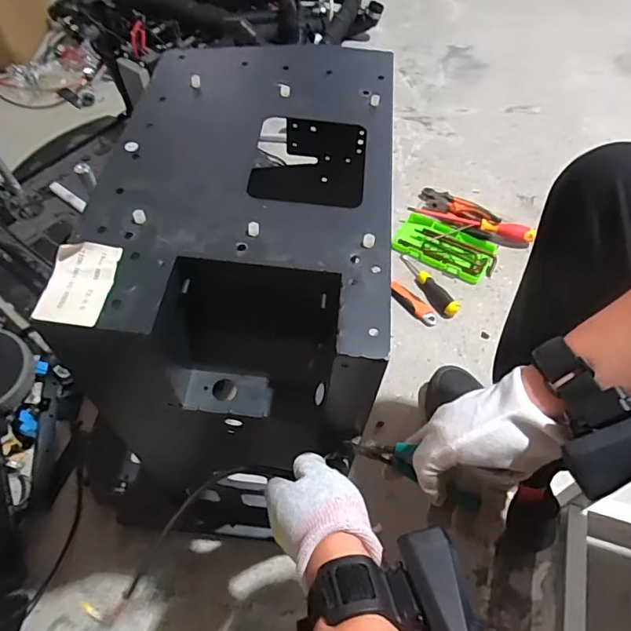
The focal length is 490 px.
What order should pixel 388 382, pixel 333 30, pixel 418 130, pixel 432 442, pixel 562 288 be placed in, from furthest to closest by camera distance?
pixel 333 30 > pixel 418 130 > pixel 388 382 > pixel 562 288 > pixel 432 442

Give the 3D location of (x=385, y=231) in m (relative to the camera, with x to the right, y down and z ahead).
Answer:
(0.051, -0.060, 0.356)

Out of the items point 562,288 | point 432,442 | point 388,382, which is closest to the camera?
point 432,442

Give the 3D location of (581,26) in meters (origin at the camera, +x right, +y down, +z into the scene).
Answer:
(0.742, -0.808, 1.374)

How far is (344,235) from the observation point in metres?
0.356

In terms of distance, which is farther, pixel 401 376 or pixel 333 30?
pixel 333 30

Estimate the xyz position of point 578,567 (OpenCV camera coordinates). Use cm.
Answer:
(32.2, 30.8, 60.2)

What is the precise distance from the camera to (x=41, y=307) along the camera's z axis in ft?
1.013

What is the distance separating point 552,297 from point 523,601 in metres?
0.442

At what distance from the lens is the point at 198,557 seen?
2.239 feet

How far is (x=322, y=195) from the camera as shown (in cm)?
64.9

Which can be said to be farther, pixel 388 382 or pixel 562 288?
pixel 388 382

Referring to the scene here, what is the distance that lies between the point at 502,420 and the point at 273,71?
377mm

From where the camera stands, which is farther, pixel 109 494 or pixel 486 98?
pixel 486 98

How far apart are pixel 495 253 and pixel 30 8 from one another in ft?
4.709

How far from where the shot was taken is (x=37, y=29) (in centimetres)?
141.9

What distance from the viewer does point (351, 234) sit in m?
0.356

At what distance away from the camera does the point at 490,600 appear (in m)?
0.650

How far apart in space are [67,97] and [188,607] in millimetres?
1250

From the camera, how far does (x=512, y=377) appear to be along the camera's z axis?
1.062ft

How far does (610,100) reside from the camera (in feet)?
4.110

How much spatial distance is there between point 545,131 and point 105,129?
1004 millimetres

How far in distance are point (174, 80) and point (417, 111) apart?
91.0 cm
